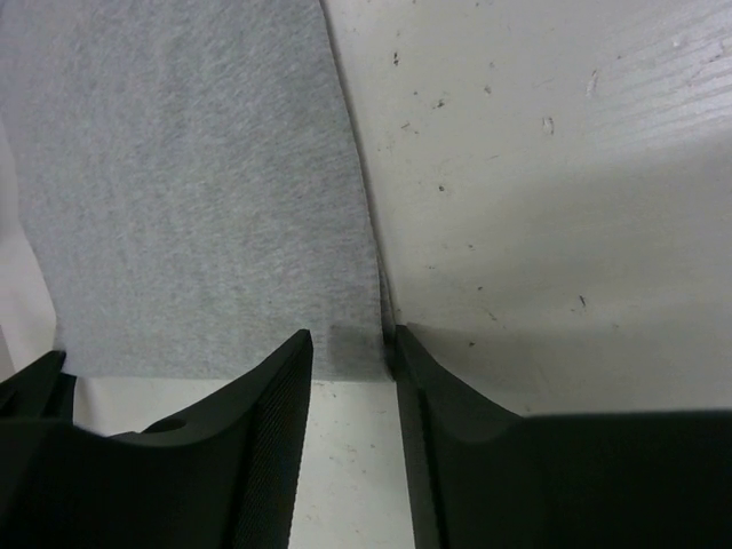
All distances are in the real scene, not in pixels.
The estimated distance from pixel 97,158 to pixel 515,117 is 25.4 cm.
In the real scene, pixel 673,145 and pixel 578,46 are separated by 3.0 cm, point to point.
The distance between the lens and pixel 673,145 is 9.2 cm.
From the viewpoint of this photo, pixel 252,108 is 17.0 cm away.
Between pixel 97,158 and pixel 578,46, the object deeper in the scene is pixel 97,158.
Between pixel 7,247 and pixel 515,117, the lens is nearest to pixel 515,117.
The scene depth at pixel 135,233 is 25.6 cm.
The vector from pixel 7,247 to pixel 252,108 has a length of 42.1 cm.
